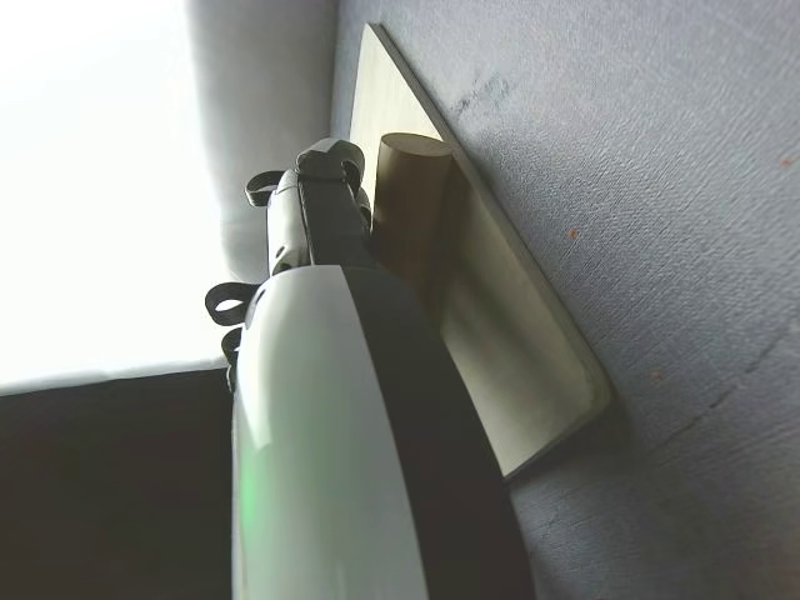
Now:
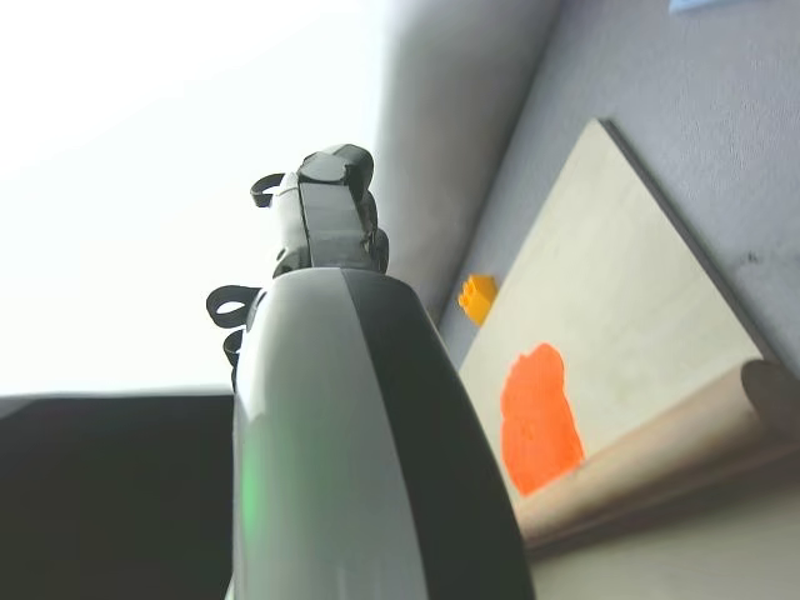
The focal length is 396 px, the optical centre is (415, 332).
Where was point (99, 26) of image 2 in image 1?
out of view
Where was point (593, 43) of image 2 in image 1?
out of view
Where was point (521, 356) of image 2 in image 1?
hidden
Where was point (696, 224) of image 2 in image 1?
[434, 91]
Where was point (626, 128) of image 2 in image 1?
[389, 24]
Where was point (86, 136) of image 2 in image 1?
out of view
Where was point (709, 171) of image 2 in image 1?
[434, 38]
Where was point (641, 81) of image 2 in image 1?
out of view
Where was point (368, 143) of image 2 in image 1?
[188, 86]
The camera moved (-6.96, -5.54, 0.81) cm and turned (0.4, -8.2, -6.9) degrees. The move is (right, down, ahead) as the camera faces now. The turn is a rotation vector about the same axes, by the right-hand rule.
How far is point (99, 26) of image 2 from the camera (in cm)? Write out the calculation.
Match in image 1: out of view, so can't triangulate
Depth ≈ 23.0 cm
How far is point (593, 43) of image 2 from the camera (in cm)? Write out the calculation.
Match in image 1: out of view, so can't triangulate
Depth ≈ 20.9 cm
